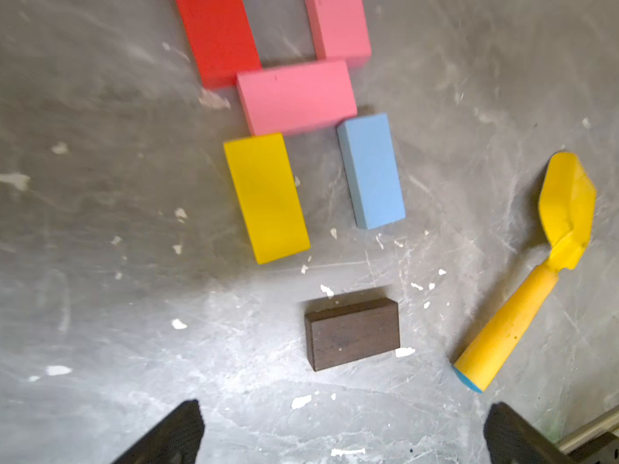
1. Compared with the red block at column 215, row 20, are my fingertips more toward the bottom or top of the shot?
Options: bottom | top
bottom
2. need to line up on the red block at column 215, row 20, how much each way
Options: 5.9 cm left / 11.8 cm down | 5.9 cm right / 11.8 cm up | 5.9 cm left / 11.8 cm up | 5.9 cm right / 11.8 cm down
5.9 cm left / 11.8 cm up
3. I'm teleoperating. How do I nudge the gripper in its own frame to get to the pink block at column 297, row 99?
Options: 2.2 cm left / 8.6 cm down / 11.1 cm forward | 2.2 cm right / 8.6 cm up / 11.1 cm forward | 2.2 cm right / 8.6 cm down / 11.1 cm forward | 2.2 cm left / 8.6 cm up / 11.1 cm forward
2.2 cm left / 8.6 cm up / 11.1 cm forward
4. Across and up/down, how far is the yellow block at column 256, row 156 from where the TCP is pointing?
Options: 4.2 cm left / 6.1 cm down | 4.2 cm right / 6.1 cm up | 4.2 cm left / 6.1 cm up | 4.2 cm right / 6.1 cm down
4.2 cm left / 6.1 cm up
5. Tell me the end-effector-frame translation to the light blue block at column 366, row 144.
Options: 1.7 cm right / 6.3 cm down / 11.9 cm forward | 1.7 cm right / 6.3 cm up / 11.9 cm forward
1.7 cm right / 6.3 cm up / 11.9 cm forward
